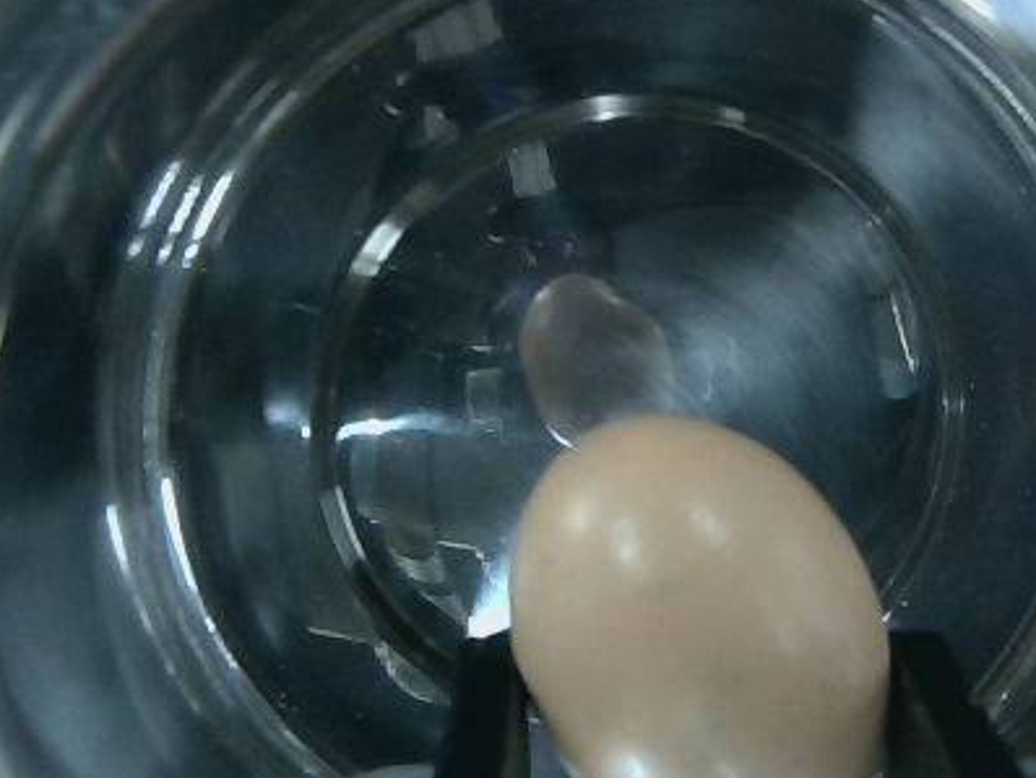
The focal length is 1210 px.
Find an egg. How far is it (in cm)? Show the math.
Location: (696, 625)
Edges: (543, 717), (860, 559)
Apparent span = √((860 - 543)² + (717 - 559)²) = 354 px
Physical span ≈ 4.5 cm
Depth = focal length · physical span / apparent span = 1210 · 4.5 / 354 = 15.4 cm
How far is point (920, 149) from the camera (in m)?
0.238
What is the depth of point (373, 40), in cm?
22.3
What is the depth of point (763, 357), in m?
0.247
